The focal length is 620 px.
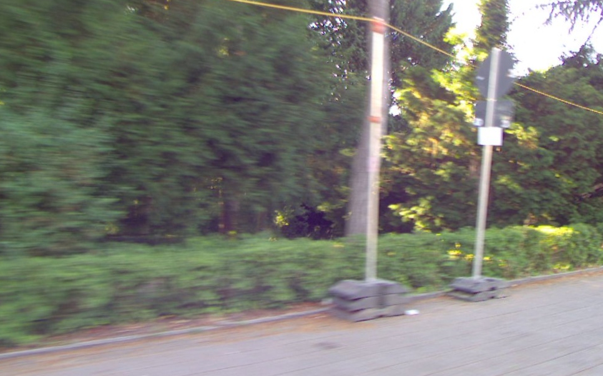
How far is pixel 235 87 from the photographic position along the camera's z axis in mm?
7475

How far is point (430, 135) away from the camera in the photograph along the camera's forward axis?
1250 centimetres

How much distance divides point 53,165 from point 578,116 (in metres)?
8.92

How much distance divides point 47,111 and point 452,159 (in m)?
9.77

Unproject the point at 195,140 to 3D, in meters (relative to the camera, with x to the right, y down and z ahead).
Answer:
(-1.21, -0.53, 7.14)

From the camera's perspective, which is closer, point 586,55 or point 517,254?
point 517,254

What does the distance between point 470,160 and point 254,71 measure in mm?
6529

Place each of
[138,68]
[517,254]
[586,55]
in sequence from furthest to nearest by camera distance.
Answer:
1. [586,55]
2. [517,254]
3. [138,68]

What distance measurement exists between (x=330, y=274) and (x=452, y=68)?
7.56m

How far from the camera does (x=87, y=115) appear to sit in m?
6.69

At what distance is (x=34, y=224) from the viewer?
234 inches

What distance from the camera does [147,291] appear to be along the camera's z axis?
6303mm

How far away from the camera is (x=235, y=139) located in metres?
7.74

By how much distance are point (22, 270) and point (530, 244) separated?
7330 millimetres

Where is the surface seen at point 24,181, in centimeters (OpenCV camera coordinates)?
(-247, -5, 558)

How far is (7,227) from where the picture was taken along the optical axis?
5604 millimetres

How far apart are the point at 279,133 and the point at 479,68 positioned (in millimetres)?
2890

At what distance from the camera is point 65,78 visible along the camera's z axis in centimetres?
594

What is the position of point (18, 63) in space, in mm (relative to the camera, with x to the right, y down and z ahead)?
(-2645, -1117, 5868)

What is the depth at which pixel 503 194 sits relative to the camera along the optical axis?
11817mm

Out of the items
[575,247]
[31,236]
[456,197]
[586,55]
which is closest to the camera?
[31,236]

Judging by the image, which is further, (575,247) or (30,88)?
(575,247)

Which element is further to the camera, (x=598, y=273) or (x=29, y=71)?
(x=598, y=273)
